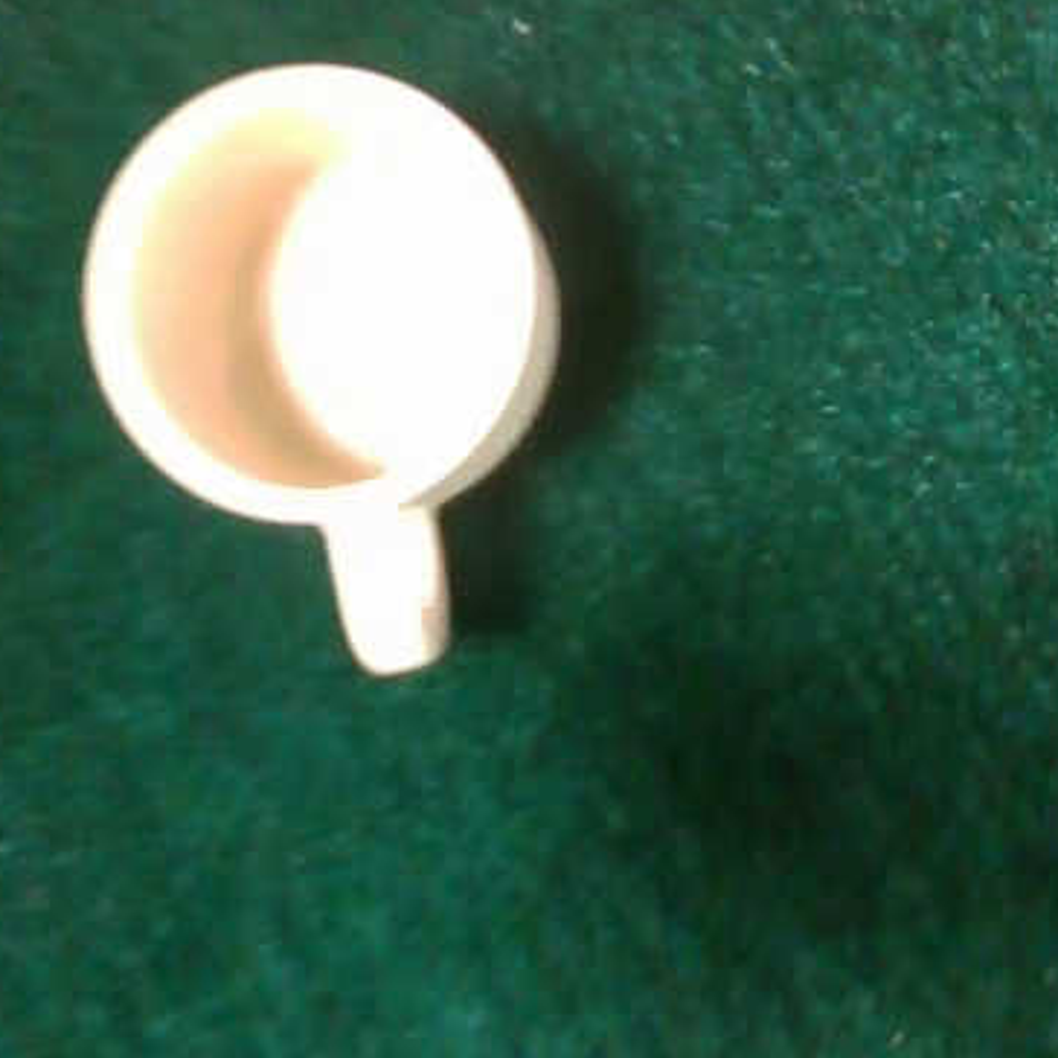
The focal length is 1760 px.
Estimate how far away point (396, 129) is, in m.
0.176
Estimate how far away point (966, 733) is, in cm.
19.1
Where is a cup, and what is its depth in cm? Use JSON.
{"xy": [321, 286], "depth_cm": 19.3}
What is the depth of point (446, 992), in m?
0.199
